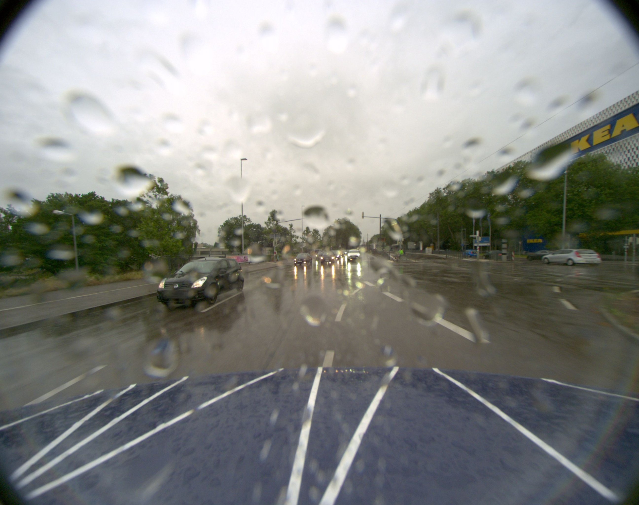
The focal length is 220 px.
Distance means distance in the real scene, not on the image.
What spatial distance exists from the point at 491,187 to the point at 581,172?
1887 centimetres

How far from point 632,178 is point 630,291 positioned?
47139 mm

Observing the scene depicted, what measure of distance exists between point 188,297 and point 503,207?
191 feet

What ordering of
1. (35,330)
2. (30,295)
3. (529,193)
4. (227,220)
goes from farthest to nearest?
(227,220) > (529,193) > (30,295) > (35,330)

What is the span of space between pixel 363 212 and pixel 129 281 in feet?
82.0

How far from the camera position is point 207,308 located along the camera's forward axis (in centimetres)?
691

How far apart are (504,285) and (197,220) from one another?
5995cm

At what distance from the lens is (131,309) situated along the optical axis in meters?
7.27

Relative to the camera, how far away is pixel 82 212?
98.8 ft

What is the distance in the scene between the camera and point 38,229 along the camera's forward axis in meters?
27.7

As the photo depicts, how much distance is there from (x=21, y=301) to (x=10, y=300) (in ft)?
2.10

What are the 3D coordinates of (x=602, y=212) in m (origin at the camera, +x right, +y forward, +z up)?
(41.53, 33.05, 6.31)

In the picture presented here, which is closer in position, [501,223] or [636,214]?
[636,214]

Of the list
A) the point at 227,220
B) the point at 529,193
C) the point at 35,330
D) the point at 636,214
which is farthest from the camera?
the point at 227,220

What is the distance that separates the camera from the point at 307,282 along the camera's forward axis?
12169 mm

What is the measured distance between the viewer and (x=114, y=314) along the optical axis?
6.62 meters

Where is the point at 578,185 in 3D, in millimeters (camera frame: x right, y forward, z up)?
(40376, 35145, 10823)

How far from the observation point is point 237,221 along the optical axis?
70145mm

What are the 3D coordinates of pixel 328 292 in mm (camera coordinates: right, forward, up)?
(299, 9156, -1537)

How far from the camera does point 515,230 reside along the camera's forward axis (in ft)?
154

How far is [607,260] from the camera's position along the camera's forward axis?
58.3 feet

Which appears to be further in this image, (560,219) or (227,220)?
(227,220)

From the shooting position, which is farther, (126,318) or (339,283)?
(339,283)
